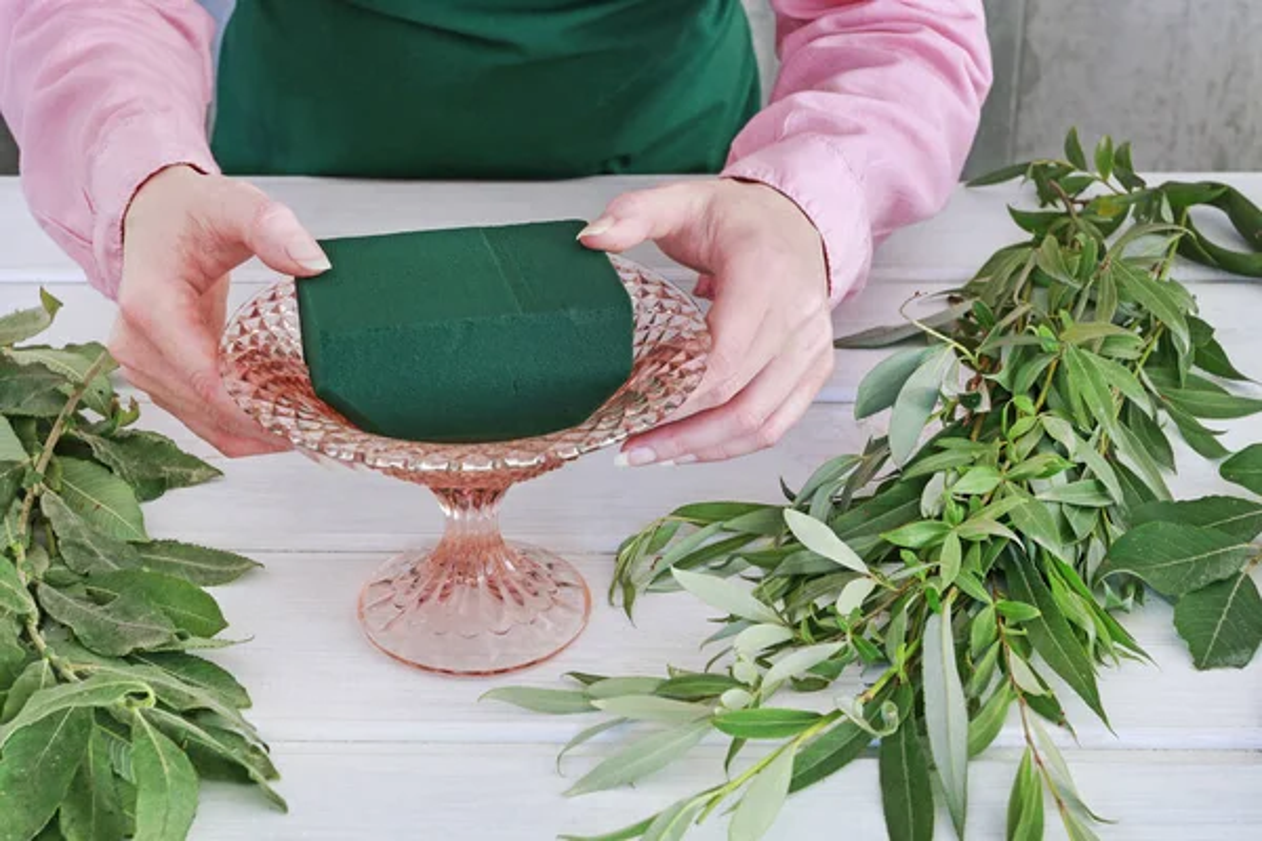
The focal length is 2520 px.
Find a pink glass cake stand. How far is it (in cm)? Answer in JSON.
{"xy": [470, 484], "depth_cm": 110.3}
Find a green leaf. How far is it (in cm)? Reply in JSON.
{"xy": [947, 715], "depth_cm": 104.4}
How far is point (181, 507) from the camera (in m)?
1.28
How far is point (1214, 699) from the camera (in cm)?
113.1
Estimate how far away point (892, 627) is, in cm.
109.1
